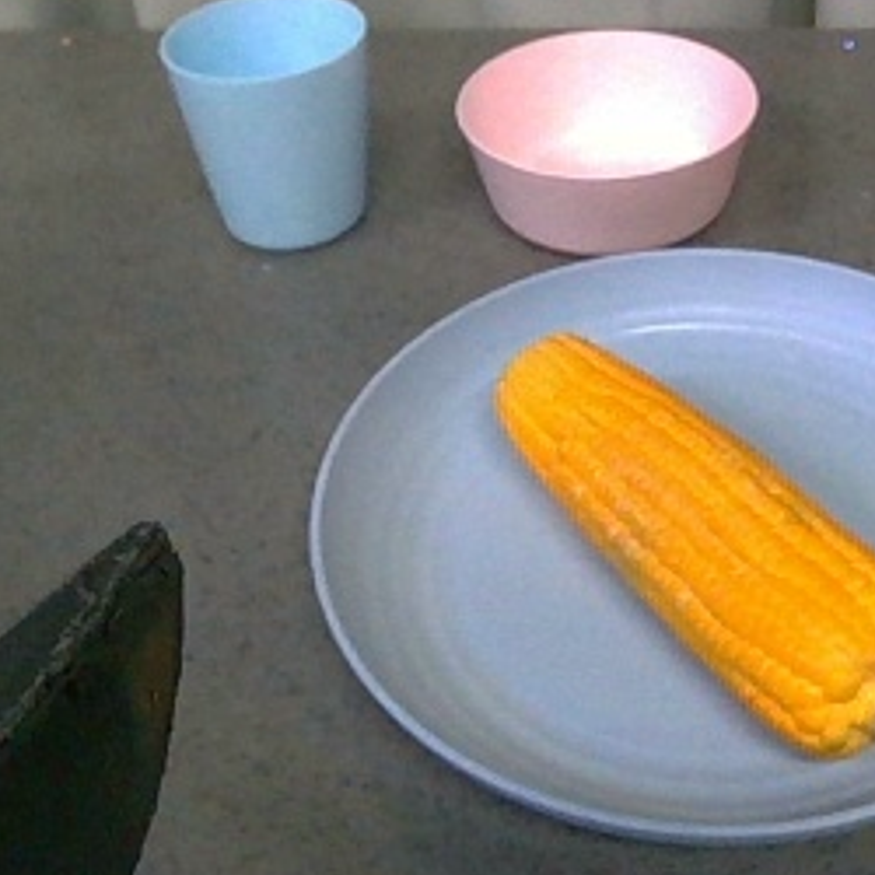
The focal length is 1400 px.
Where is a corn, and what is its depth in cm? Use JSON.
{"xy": [764, 586], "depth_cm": 34.1}
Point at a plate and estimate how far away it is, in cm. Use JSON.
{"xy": [477, 614], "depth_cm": 38.4}
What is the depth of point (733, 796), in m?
0.34
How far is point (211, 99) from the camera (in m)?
0.50
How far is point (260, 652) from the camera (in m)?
0.38
